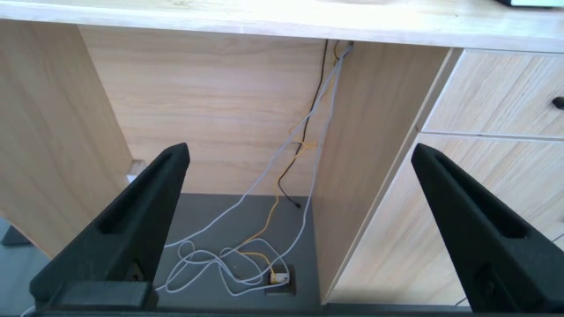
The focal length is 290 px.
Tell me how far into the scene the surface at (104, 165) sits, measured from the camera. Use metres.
In camera coordinates, the surface at (104, 165) has a depth of 0.959 m.
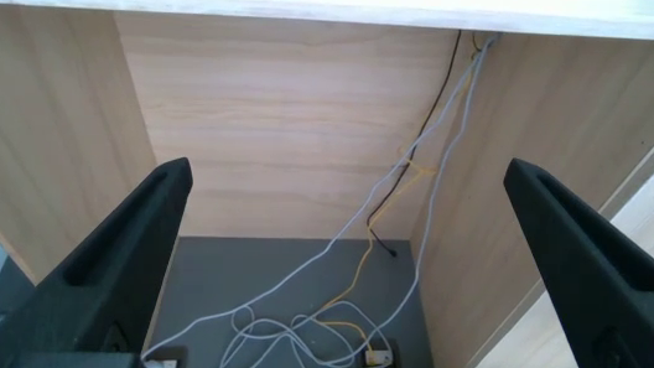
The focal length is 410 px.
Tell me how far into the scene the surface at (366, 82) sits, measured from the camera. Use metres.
In camera coordinates, the surface at (366, 82) has a depth of 0.925 m.
